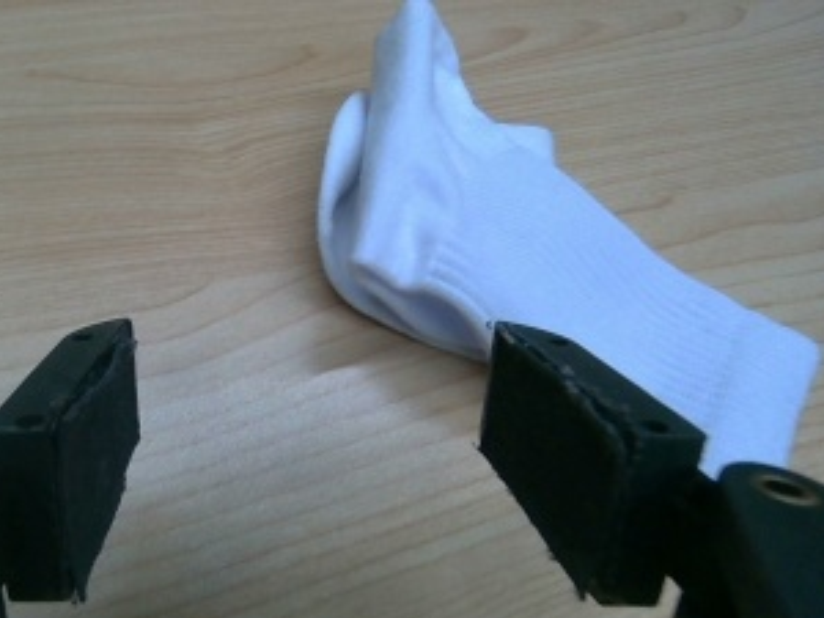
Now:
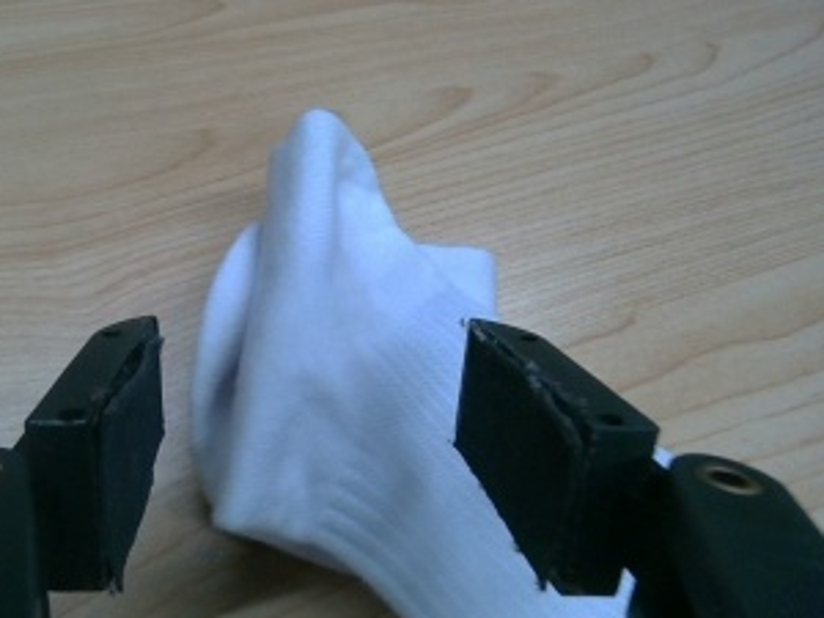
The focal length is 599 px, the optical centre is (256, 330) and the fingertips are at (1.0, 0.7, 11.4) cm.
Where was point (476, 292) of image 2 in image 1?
[541, 152]
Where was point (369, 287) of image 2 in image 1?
[456, 133]
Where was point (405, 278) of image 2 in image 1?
[483, 136]
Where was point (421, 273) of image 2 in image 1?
[495, 136]
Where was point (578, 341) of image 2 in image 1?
[622, 211]
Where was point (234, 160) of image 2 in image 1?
[332, 68]
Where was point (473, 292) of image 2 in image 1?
[539, 152]
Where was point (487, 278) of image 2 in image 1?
[549, 146]
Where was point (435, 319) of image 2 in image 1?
[509, 163]
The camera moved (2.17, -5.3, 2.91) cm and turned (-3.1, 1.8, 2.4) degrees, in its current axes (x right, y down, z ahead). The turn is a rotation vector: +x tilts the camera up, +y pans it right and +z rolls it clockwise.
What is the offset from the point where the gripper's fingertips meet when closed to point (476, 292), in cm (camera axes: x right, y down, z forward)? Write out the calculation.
Match in image 1: (541, 152)
Lens distortion: small
Corrected for the turn = (541, 152) rotated by (3.1, -1.8, -2.4) degrees = (515, 107)
Shift in y = 107 - 292 = -185 px
Pixels from centre = 107 - 330 = -223 px
Depth = (focal length * move down - pixels from centre * move ahead) / shift = (599 * (-5.3) - (-223) * 2.91) / (-185) = (-3174.7 - (-648.93)) / (-185) = -2525.77 / (-185) = 13.7 cm
Right of the camera = (x - centre x) * depth / focal length = (476 - 256) * 13.7 / 599 = 5.0 cm
Down from the camera = (y - centre y) * depth / focal length = (292 - 330) * 13.7 / 599 = -0.9 cm
Offset = (right, down, depth) - fingertips = (5.0, -0.9, 13.7) - (1.0, 0.7, 11.4) = (4.0, -1.6, 2.3) cm
If I closed now, would that point be between the fingertips? no
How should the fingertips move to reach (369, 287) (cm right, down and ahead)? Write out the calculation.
Match in image 1: (456, 133)
Lens distortion: small
Corrected for the turn = (456, 133) rotated by (3.1, -1.8, -2.4) degrees = (430, 91)
Shift in y = 91 - 287 = -196 px
Pixels from centre = 91 - 330 = -239 px
Depth = (focal length * move down - pixels from centre * move ahead) / shift = (599 * (-5.3) - (-239) * 2.91) / (-196) = (-3174.7 - (-695.49)) / (-196) = -2479.21 / (-196) = 12.6 cm
Right of the camera = (x - centre x) * depth / focal length = (369 - 256) * 12.6 / 599 = 2.4 cm
Down from the camera = (y - centre y) * depth / focal length = (287 - 330) * 12.6 / 599 = -0.9 cm
Offset = (right, down, depth) - fingertips = (2.4, -0.9, 12.6) - (1.0, 0.7, 11.4) = (1.4, -1.6, 1.2) cm
If I closed now, would that point be between the fingertips? no
